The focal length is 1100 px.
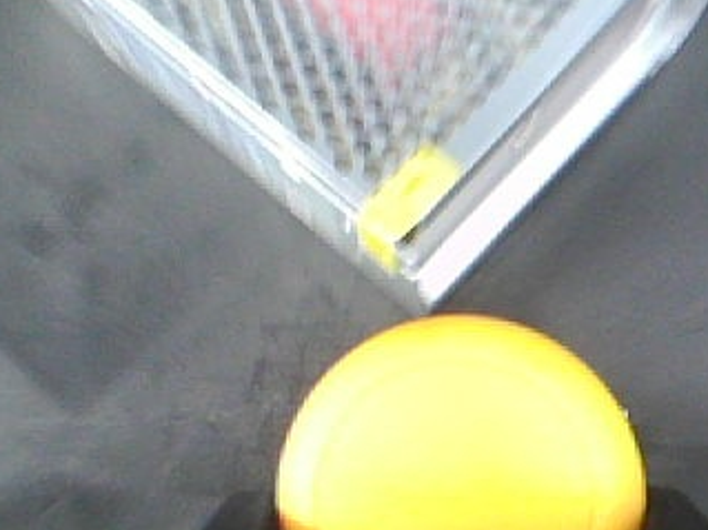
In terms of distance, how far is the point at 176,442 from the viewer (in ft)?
0.901

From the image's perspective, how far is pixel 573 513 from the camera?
0.108 m

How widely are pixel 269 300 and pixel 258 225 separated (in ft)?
0.073

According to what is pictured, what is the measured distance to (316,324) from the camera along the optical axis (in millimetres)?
284

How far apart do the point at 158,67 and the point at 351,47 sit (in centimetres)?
5.1

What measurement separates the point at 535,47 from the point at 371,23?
4.3 centimetres

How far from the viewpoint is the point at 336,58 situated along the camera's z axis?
28.0 cm

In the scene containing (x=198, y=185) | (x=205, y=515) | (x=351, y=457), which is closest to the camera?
(x=351, y=457)

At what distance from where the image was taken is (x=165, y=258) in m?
0.297

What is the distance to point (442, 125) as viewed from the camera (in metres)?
0.268

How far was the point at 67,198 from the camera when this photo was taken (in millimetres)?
308

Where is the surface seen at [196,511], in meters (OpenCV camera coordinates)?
(-0.038, 0.059, 0.267)

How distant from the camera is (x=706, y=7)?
31.5cm

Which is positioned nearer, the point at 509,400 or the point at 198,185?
the point at 509,400

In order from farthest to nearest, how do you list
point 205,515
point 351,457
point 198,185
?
point 198,185 → point 205,515 → point 351,457

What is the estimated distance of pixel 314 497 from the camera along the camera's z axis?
113 mm

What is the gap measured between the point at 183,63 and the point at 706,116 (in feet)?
0.463

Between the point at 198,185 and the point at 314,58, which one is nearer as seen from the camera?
the point at 314,58

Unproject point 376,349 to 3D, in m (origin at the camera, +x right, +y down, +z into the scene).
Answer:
(0.003, 0.010, 0.126)

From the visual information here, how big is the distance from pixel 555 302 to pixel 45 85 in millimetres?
158

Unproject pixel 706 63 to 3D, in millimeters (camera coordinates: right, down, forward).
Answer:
(100, -57, 307)

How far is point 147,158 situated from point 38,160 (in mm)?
30

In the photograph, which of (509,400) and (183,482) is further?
(183,482)
